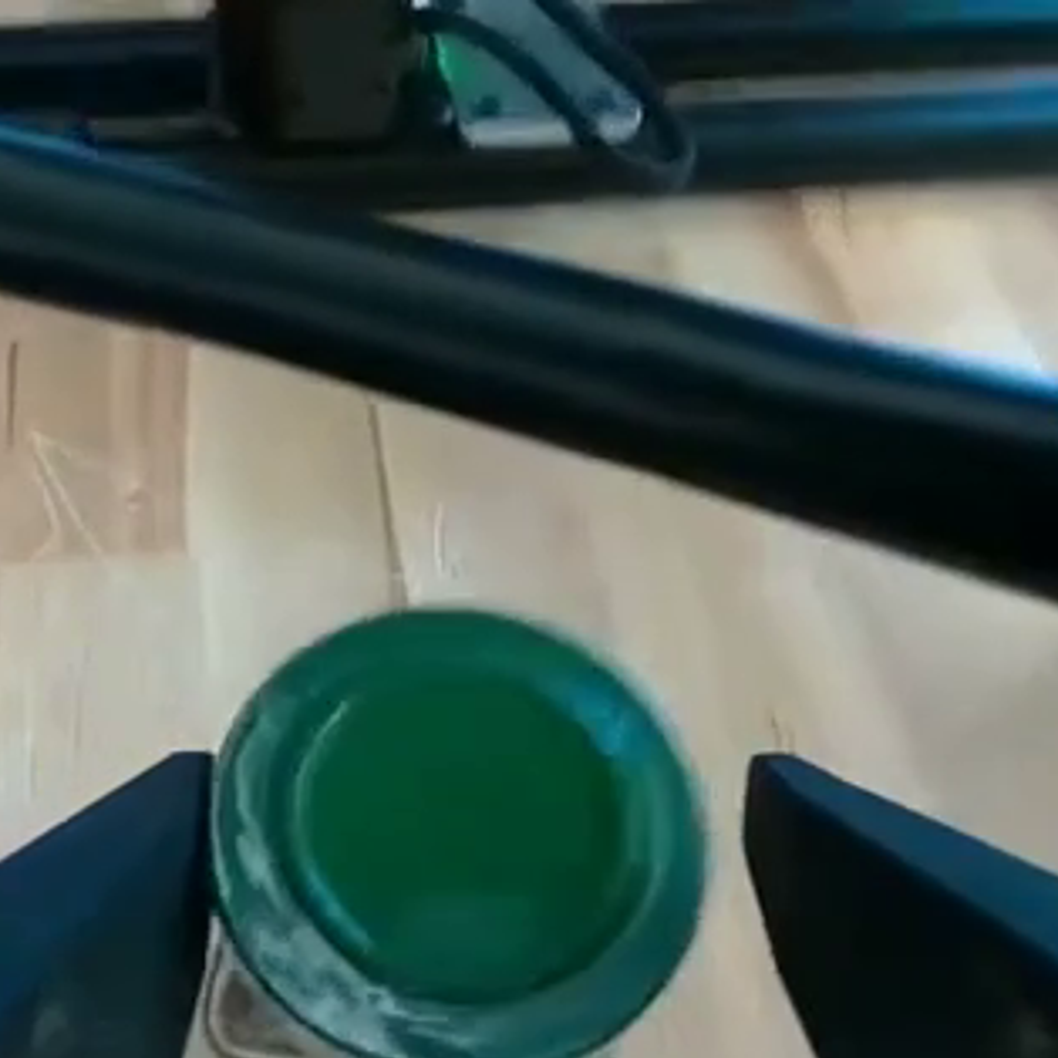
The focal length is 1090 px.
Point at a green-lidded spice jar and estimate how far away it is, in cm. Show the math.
Position in the image: (459, 810)
Opposite edges: (214, 833), (672, 972)
Apparent size = sqrt((672 - 214)^2 + (972 - 833)^2) = 479 px
Real size ≈ 4.1 cm
Distance = focal length * real size / apparent size = 1090 * 4.1 / 479 = 9.3 cm
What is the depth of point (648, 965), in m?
0.093
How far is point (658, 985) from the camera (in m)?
0.093
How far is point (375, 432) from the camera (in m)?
0.263
